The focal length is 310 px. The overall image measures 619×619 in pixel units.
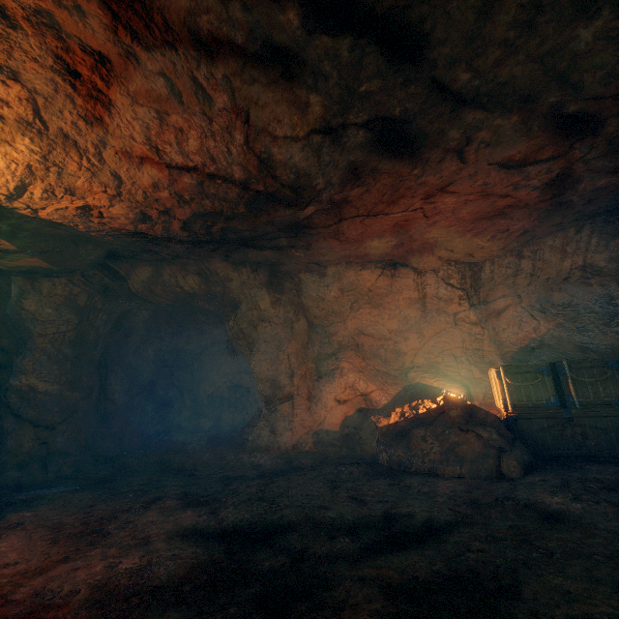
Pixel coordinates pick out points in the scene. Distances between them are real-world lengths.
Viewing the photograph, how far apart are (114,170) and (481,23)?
482 centimetres

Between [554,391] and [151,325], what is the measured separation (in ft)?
42.0

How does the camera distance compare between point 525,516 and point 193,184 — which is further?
point 193,184

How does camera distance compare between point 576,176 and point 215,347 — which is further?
point 215,347

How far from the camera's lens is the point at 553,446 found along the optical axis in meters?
5.96

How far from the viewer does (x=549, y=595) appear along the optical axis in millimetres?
2273

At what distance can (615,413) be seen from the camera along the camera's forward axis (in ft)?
18.5

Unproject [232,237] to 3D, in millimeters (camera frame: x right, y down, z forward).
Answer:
(-1560, -1461, 6277)

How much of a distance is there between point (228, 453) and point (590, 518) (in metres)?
7.69

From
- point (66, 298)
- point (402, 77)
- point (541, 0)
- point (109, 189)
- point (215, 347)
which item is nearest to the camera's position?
point (541, 0)

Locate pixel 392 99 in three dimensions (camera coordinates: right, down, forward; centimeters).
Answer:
(102, -260, 382)

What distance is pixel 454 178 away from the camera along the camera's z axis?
5.25 m

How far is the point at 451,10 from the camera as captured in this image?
9.50 feet

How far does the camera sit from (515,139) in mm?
4605

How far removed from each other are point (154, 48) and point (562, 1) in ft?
13.5

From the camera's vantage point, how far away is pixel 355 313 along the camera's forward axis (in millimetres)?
10070

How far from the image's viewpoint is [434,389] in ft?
30.1

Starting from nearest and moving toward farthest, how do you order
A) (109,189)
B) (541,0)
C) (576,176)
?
(541,0), (109,189), (576,176)

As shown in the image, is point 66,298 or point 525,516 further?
point 66,298

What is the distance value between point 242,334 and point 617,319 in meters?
9.90

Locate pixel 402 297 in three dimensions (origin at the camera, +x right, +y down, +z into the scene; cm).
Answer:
(296, -38, 981)

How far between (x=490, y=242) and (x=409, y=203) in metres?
3.42

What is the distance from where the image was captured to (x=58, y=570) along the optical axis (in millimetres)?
3178
